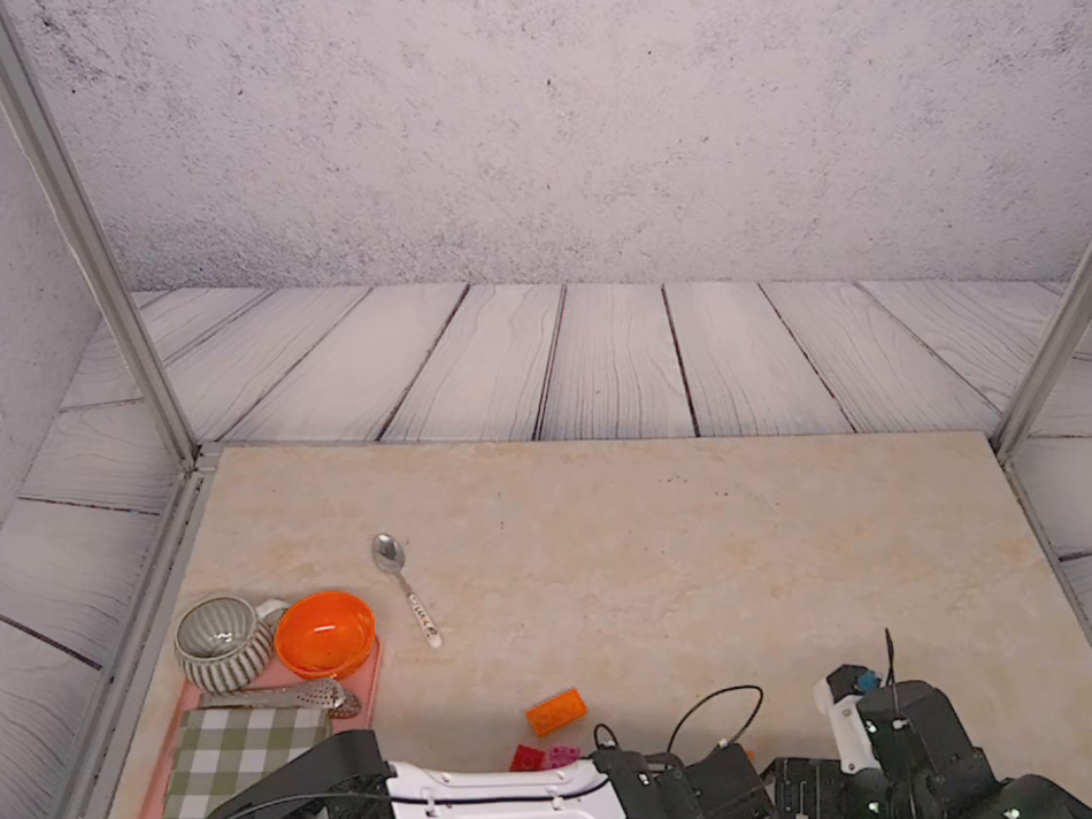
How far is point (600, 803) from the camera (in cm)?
57.6
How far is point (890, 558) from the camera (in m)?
1.11
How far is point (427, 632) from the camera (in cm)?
102.7
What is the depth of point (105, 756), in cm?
96.0
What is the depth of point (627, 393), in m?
1.21
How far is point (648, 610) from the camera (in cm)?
106.2
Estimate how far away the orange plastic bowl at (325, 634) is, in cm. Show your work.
Edge pixels: (279, 657), (371, 612)
Real span: about 11.2 cm
Apparent span = sqrt((371 - 279)^2 + (657 - 612)^2) = 102 px
Focal length: about 870 px
Distance = focal length * real span / apparent span = 870 * 11.2 / 102 = 95.5 cm
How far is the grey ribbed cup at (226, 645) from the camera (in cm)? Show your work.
Edge pixels: (219, 696), (232, 594)
Real span: about 12.0 cm
Apparent span = sqrt((232 - 219)^2 + (696 - 594)^2) = 103 px
Distance = focal length * real span / apparent span = 870 * 12.0 / 103 = 101.4 cm
